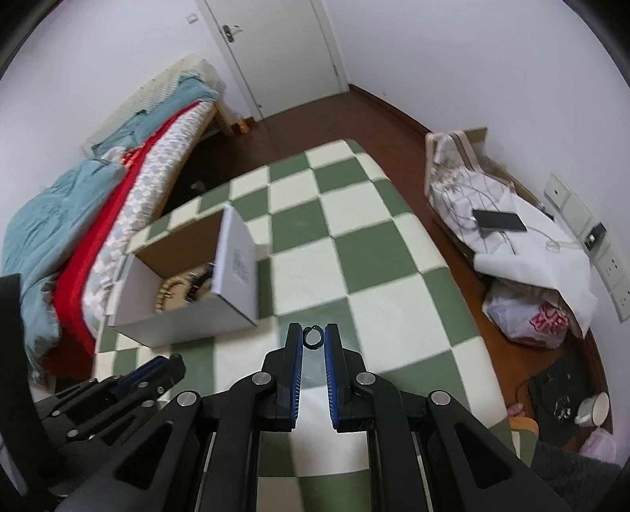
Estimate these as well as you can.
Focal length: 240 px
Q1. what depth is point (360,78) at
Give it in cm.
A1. ~155 cm

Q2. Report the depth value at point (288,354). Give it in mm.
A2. ~88 mm

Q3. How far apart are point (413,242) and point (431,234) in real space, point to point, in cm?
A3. ~59 cm

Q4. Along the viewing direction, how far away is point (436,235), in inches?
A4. ~29 in

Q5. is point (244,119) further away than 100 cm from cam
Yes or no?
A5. Yes

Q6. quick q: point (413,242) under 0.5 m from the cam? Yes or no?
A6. Yes

